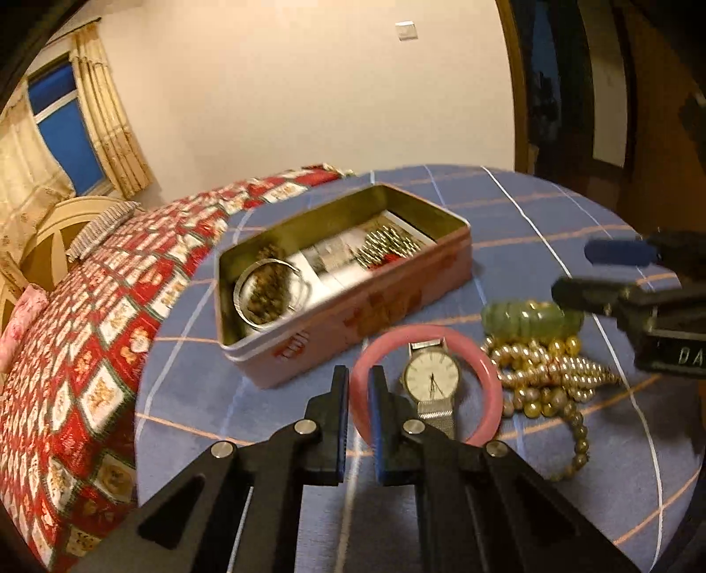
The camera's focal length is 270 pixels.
Query: What's the distance from my viewpoint to the spot at <556, 269>? Answer in centimeters.
Result: 19.3
Query: Say the depth of the spot at <298, 199>. Answer in centimeters.
Result: 38.1
Query: What depth would a depth sensor at the camera report for the spot at <284, 105>? Answer in centimeters.
Result: 122.9
